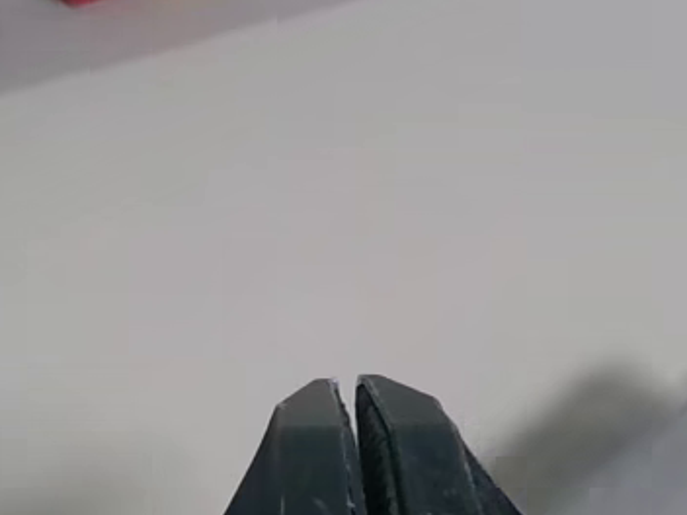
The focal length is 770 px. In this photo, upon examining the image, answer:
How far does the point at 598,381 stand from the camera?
22.9 centimetres

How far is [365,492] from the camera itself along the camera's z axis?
0.075m

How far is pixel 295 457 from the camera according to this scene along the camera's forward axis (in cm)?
7.3

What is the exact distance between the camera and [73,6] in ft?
1.439

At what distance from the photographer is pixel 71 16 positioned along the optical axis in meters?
0.430

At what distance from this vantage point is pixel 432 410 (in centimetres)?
8.1

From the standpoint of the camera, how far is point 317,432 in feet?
0.254
